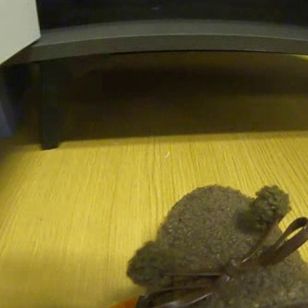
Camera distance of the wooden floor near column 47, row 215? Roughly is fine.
Roughly 23 centimetres from the viewpoint.
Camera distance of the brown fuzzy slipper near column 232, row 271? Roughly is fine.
Roughly 11 centimetres from the viewpoint.
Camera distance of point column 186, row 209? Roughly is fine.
Roughly 17 centimetres from the viewpoint.
